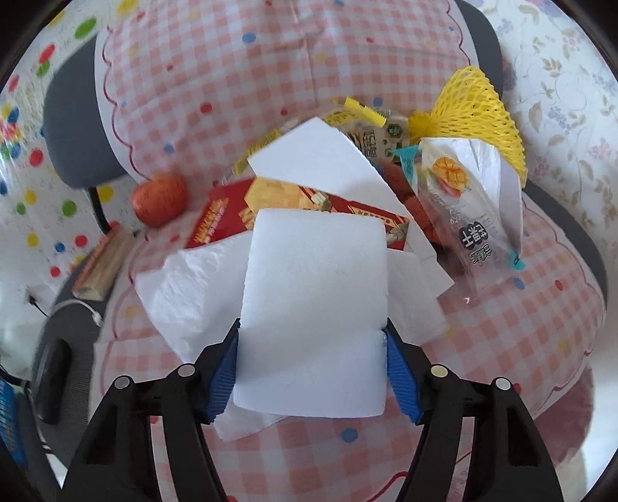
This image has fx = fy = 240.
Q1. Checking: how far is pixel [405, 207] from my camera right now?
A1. 158 millimetres.

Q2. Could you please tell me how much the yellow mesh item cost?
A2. Sorry, the photo can't show its price.

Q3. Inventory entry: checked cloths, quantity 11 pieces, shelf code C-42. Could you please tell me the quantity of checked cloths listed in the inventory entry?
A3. The entry lists a quantity of 11 pieces.

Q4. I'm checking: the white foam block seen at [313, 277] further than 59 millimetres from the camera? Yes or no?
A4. Yes.

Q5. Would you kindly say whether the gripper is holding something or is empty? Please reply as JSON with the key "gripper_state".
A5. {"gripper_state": "holding something"}

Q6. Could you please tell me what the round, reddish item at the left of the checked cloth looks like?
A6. A round fruit or vegetable

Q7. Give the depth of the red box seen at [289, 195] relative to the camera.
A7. 166 millimetres.

